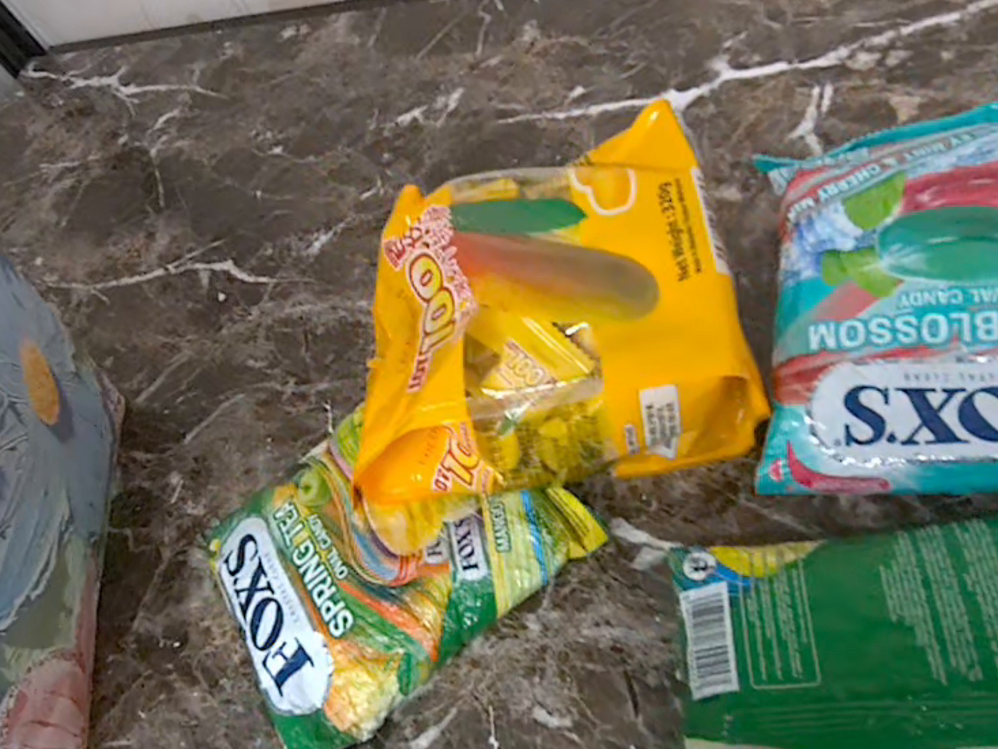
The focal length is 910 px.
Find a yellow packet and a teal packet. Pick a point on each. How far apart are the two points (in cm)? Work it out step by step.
Yellow packet: at (562, 352), depth ≈ 33.0 cm
Teal packet: at (980, 346), depth ≈ 30.9 cm
Difference across the image ≈ 13.8 cm
Depth difference = 33.0 - 30.9 = 2.1 cm
Total distance = √(difference across the image² + depth difference²) = √(13.8² + 2.1²) = 14.0 cm
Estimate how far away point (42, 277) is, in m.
0.640
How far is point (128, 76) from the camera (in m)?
0.721
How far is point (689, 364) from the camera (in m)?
0.314
